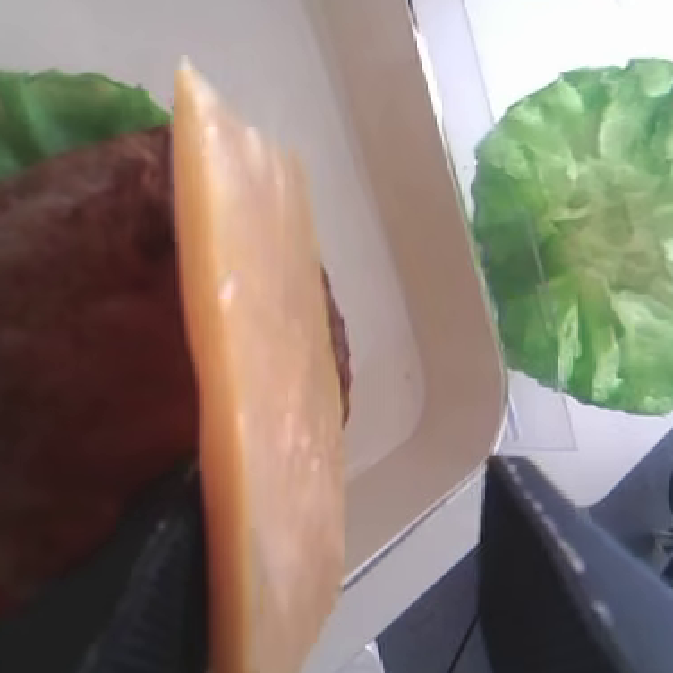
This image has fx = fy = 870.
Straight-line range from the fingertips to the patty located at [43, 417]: 5.3 cm.
